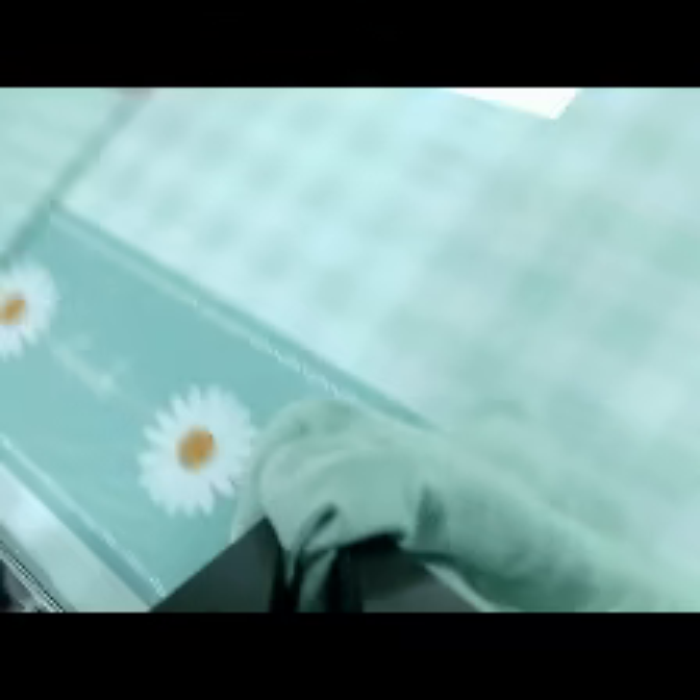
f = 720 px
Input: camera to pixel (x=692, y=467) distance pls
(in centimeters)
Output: Roughly 47.9 cm.
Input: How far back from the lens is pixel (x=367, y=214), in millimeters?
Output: Roughly 628 mm.
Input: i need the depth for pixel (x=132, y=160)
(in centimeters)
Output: Roughly 75.1 cm.
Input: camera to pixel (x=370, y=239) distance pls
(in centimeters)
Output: Roughly 61.9 cm.
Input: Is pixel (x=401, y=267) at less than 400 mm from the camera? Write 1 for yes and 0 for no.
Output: 0
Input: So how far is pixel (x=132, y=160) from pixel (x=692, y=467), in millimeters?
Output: Roughly 592 mm.
